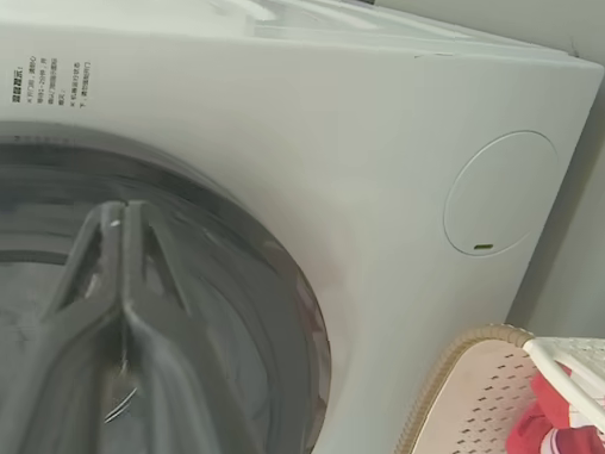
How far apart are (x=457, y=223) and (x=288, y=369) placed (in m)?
0.189

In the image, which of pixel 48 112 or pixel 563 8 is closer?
pixel 48 112

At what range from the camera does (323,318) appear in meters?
0.523

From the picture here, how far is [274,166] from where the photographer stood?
1.439 feet

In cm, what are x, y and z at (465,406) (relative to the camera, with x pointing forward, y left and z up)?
(52.4, -12.6, -14.5)

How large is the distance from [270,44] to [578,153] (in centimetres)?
33.2

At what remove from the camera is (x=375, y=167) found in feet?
1.576

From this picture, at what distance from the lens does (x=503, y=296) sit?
23.59 inches

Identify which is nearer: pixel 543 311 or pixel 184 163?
pixel 184 163

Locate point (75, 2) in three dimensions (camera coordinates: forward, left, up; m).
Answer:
(0.419, 0.170, 0.173)

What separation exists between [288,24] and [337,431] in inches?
14.95

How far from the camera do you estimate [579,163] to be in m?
0.596

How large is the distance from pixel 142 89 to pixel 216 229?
10.9 cm

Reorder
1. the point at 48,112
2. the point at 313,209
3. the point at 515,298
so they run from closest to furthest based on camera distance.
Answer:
the point at 48,112, the point at 313,209, the point at 515,298

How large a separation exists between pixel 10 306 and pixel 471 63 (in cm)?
40.0

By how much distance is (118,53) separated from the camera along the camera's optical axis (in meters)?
0.354

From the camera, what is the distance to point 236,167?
42.5 centimetres

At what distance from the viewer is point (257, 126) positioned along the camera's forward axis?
1.375 feet

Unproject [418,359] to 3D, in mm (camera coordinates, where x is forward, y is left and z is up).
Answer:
(593, -103, -123)

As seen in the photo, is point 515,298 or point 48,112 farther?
point 515,298

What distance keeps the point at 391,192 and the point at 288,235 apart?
9.0 centimetres

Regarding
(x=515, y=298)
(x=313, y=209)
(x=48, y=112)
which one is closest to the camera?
(x=48, y=112)

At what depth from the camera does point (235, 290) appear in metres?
0.442
